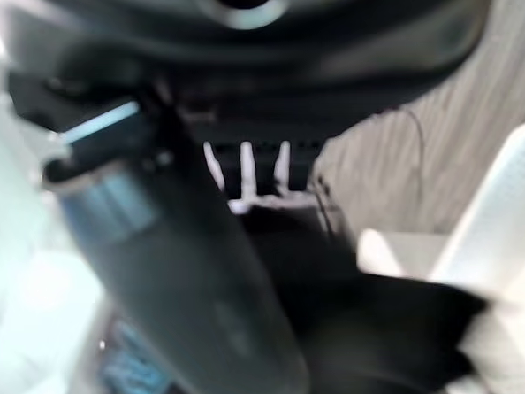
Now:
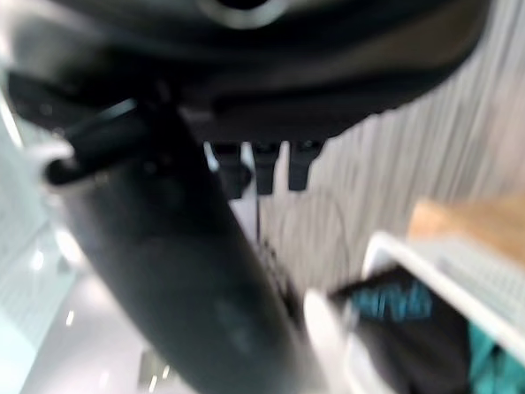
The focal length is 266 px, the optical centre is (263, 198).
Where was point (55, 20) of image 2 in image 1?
on the gripper
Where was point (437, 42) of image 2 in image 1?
on the gripper
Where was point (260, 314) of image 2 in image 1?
on the gripper
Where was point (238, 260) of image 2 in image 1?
on the gripper
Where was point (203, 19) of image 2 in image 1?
on the gripper
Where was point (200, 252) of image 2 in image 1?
on the gripper
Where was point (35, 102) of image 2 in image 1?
on the gripper
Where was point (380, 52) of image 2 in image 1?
on the gripper
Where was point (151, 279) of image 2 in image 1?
moved
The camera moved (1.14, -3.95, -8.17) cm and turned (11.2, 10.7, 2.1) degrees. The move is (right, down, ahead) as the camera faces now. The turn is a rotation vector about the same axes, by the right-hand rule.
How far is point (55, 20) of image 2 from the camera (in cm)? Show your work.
Same point in image 1: it moves with the camera, so can't triangulate
Depth by eye ~ 5.8 cm
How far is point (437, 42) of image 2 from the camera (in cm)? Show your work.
Same point in image 1: it moves with the camera, so can't triangulate
Depth by eye ~ 6.7 cm
